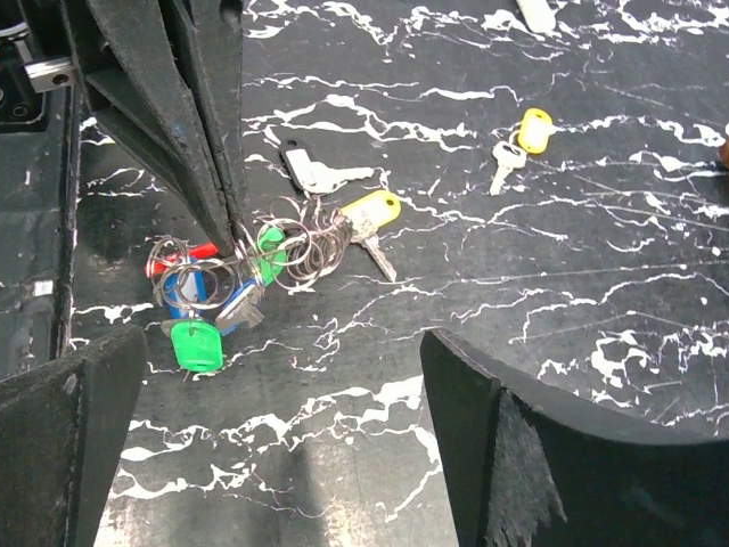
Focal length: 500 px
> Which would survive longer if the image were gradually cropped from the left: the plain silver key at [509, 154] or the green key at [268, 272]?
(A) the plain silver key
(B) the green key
A
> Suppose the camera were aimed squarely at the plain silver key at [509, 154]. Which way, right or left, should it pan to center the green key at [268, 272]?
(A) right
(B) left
B
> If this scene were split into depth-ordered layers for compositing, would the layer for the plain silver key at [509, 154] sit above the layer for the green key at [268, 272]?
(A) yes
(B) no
B
